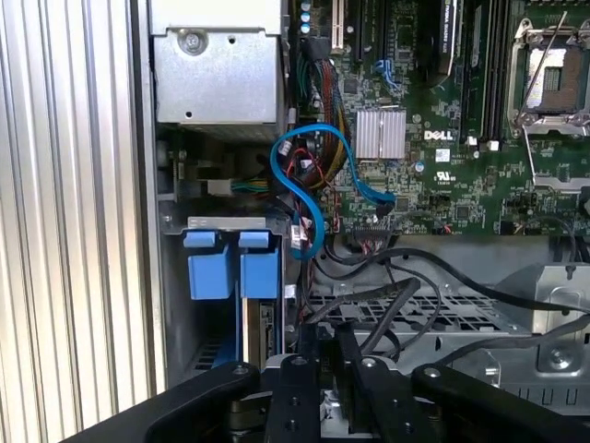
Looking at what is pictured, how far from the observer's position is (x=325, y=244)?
34.5cm

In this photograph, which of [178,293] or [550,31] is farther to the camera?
[550,31]

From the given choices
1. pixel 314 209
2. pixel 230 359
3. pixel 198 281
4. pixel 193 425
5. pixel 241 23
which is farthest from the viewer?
pixel 230 359

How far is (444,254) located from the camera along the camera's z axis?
0.361 m

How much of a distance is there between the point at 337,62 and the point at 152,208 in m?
0.217

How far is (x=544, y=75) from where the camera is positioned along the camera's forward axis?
324 millimetres

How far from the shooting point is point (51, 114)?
344 mm

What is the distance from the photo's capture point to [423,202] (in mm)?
341

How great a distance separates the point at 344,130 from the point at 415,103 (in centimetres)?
10.2

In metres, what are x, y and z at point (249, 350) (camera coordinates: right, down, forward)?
(-0.027, 0.075, 0.221)

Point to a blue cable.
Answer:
(300, 192)

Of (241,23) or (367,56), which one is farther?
(367,56)

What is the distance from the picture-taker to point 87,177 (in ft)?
1.157

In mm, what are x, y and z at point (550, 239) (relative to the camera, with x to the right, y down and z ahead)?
(254, 13, 358)

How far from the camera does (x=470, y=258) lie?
14.28 inches

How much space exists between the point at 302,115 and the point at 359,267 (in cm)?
14.9

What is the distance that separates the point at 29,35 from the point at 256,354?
35.7cm

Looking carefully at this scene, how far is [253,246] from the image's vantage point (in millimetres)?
204
